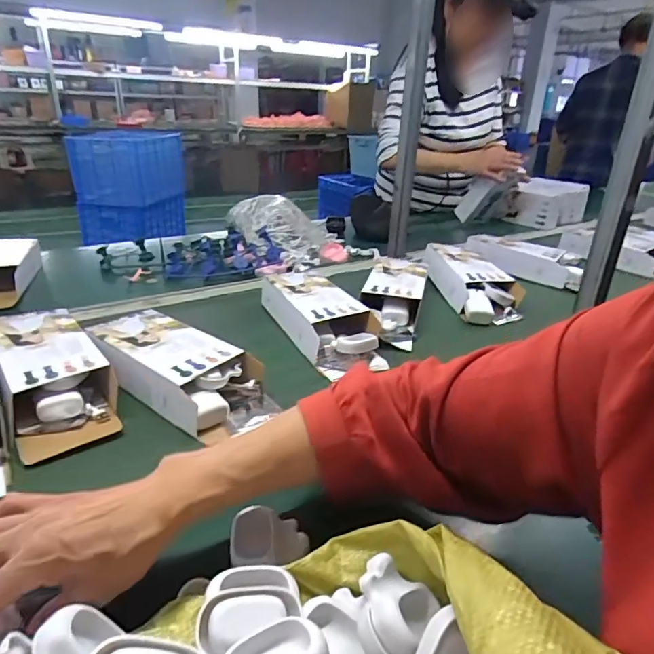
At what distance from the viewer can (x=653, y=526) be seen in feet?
0.784

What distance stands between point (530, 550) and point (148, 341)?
47.3cm

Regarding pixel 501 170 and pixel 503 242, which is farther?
pixel 501 170

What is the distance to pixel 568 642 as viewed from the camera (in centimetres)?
21.7

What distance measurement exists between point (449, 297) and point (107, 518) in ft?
2.202

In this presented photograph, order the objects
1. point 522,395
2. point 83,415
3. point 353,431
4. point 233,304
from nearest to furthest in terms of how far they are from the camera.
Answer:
point 522,395 < point 353,431 < point 83,415 < point 233,304

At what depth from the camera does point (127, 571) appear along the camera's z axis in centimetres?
31.0

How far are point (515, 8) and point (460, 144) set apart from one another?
1.122 ft

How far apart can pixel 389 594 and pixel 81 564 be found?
0.191 meters

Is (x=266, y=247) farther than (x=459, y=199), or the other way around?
(x=459, y=199)

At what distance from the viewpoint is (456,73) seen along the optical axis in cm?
129.7

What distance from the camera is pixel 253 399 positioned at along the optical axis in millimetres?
566

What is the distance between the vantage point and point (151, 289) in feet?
2.792

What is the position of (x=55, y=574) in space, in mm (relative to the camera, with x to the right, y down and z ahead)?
(-162, 147, 286)

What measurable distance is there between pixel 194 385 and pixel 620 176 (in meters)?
0.603

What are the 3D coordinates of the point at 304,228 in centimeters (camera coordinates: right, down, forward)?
(-4.8, -21.4, 103.7)

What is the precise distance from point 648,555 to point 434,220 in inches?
53.67

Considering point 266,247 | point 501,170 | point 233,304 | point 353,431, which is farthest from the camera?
point 501,170

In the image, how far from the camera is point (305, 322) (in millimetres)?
686

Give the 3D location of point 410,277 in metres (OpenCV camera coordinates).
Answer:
(0.144, -0.086, 0.830)

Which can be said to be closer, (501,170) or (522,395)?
(522,395)

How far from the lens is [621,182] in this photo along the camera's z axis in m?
0.635

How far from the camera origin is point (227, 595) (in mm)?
297
